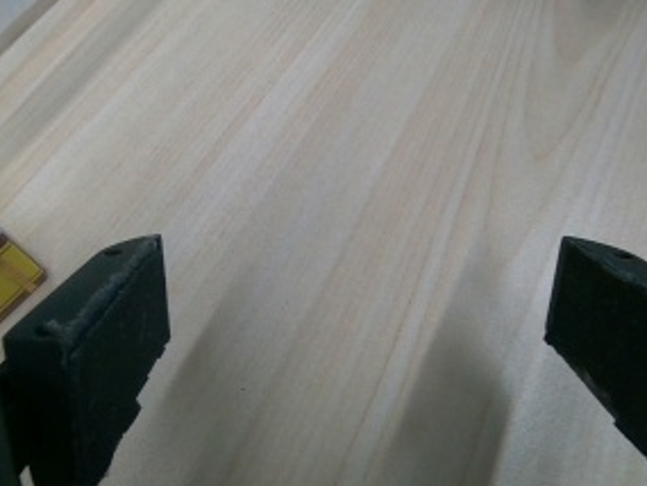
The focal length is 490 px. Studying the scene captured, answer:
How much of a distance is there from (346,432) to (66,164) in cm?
10.2

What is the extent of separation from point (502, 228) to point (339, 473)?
75mm

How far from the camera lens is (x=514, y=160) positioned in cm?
14.4

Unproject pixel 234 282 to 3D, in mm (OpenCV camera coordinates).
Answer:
(-22, 10, 123)

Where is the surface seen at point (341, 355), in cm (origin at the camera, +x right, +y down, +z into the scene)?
(0.4, 2.6, 11.7)

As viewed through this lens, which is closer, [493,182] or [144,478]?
[144,478]

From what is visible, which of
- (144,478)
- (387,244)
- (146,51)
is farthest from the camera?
(146,51)

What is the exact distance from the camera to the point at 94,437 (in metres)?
0.067

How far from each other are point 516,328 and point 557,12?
4.73 inches

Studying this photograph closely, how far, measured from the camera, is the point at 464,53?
162 mm

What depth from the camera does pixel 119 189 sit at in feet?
0.432

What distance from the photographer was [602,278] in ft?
0.270

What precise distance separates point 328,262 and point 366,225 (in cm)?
1.5

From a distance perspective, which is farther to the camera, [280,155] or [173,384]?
[280,155]

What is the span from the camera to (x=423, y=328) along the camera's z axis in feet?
0.397

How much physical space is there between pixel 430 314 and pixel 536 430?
0.035 meters

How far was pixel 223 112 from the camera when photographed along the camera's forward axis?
145mm

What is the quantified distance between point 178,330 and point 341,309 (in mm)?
39

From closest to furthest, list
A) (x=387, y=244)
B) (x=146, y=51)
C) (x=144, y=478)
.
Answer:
(x=144, y=478) < (x=387, y=244) < (x=146, y=51)

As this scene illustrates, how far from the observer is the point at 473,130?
0.485 feet

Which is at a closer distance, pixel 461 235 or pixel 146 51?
pixel 461 235

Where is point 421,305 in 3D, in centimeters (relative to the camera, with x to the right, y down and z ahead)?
(2.4, 1.5, 12.3)

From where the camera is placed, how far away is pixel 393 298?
12.4 centimetres
